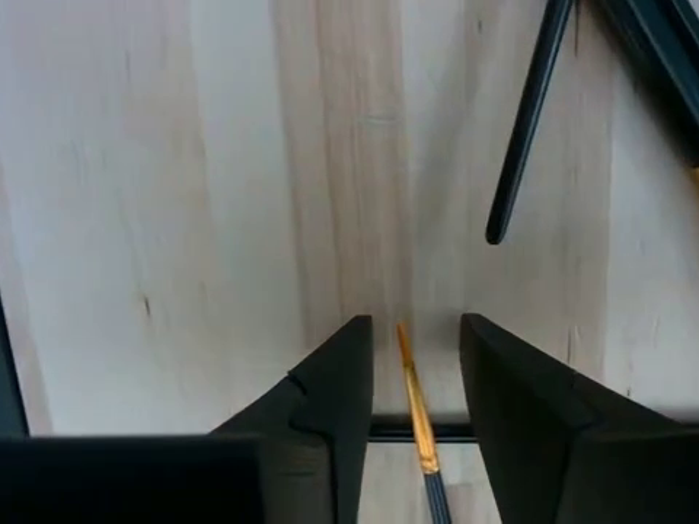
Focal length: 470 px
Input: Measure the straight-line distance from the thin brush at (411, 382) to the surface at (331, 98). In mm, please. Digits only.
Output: 66
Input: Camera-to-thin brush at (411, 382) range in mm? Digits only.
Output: 110
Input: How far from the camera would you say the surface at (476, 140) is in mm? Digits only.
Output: 97
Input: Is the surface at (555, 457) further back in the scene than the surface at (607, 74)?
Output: no
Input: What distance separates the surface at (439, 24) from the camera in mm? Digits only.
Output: 93
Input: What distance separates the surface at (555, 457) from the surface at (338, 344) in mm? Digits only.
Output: 41
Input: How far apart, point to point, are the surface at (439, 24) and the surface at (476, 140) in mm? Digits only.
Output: 24
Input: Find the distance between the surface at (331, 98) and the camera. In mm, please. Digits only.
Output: 98
